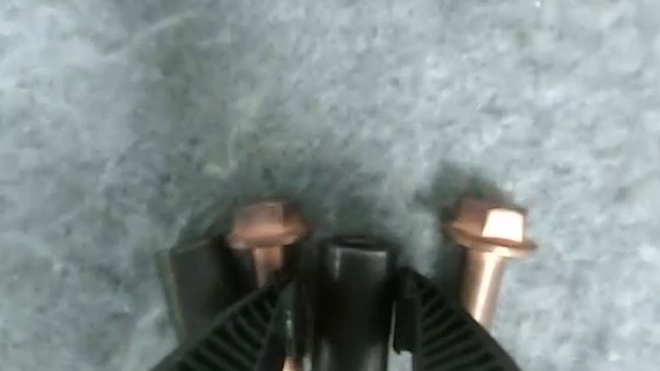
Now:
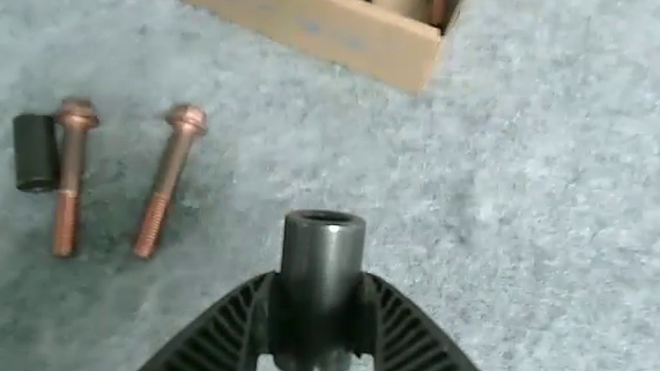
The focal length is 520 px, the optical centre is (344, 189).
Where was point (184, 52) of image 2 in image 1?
[454, 40]
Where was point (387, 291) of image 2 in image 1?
on the gripper
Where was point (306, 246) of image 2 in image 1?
moved
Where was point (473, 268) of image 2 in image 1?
out of view
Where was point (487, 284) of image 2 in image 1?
out of view
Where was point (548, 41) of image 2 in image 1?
out of view
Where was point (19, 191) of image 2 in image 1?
hidden
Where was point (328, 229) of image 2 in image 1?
moved
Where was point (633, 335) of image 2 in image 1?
out of view
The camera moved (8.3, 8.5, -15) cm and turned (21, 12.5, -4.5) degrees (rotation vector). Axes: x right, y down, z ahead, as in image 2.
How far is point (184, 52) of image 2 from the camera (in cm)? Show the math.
Same point in image 1: (454, 40)
Lens distortion: small
Corrected for the turn = (454, 40) rotated by (-21, -12.5, 4.5) degrees = (340, 240)
Shift in y = 240 - 52 = 188 px
Pixels from centre = 240 - 189 = 51 px
Depth = (focal length × move down - pixels from centre × move ahead) / shift = (520 × 8.5 - 51 × (-15)) / 188 = (4420 - (-765)) / 188 = 5185 / 188 = 27.6 cm
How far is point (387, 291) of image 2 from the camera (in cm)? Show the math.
Same point in image 1: it moves with the camera, so can't triangulate
Depth by eye ≈ 11.7 cm
